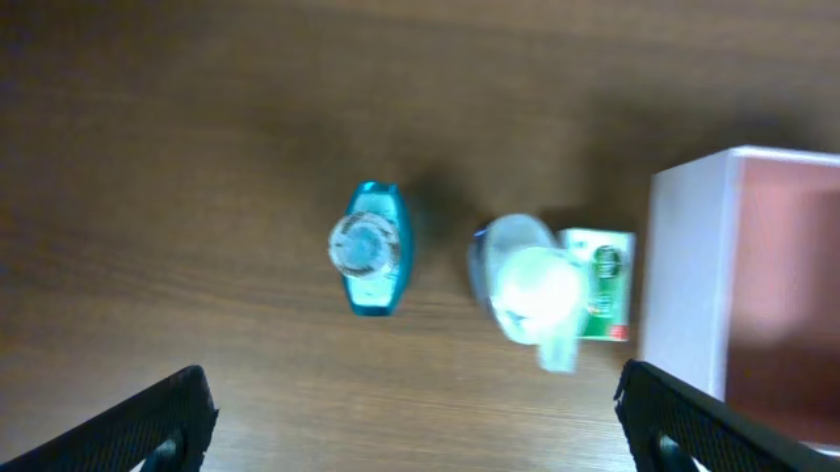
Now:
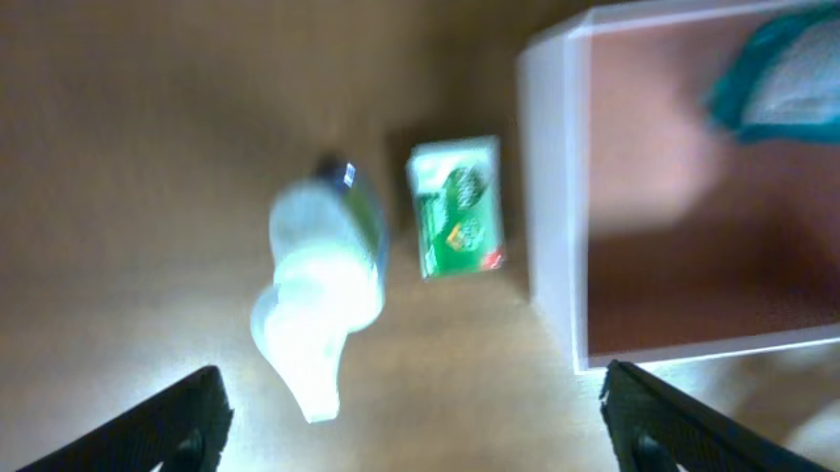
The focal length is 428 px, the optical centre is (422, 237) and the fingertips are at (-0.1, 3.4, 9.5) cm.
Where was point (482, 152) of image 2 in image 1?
[623, 241]
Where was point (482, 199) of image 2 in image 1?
[617, 279]
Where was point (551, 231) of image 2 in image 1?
[679, 323]
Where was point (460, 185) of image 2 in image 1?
[604, 259]
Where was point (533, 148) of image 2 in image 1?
[663, 250]
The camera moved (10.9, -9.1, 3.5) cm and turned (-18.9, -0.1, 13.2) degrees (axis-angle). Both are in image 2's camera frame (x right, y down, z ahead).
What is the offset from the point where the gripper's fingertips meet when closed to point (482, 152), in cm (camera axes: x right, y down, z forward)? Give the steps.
In image 1: (623, 241)
Lens distortion: small
With the camera's turn undone = (623, 241) rotated by (18.9, 0.1, -13.2) degrees = (617, 45)
Disparity in x = 617 - 482 = 135 px
Pixels from centre = 617 - 422 = 195 px
Depth = (focal length * move right - pixels from centre * move ahead) / disparity = (428 * 10.9 - 195 * 3.5) / 135 = (4665.2 - 682.5) / 135 = 3982.7 / 135 = 29.5 cm
Right of the camera = (x - centre x) * depth / focal length = (482 - 422) * 29.5 / 428 = 4.1 cm
Down from the camera = (y - centre y) * depth / focal length = (152 - 237) * 29.5 / 428 = -5.9 cm
Offset = (right, down, depth) - fingertips = (4.1, -5.9, 29.5) - (-0.1, 3.4, 9.5) = (4.2, -9.3, 20.0) cm
Between the fingers? no
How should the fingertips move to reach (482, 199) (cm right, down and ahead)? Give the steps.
In image 1: (617, 279)
Lens distortion: small
With the camera's turn undone = (617, 279) rotated by (18.9, 0.1, -13.2) degrees = (614, 89)
Disparity in x = 614 - 482 = 132 px
Pixels from centre = 614 - 422 = 192 px
Depth = (focal length * move right - pixels from centre * move ahead) / disparity = (428 * 10.9 - 192 * 3.5) / 132 = (4665.2 - 672) / 132 = 3993.2 / 132 = 30.3 cm
Right of the camera = (x - centre x) * depth / focal length = (482 - 422) * 30.3 / 428 = 4.2 cm
Down from the camera = (y - centre y) * depth / focal length = (199 - 237) * 30.3 / 428 = -2.7 cm
Offset = (right, down, depth) - fingertips = (4.2, -2.7, 30.3) - (-0.1, 3.4, 9.5) = (4.3, -6.1, 20.8) cm
Between the fingers? no
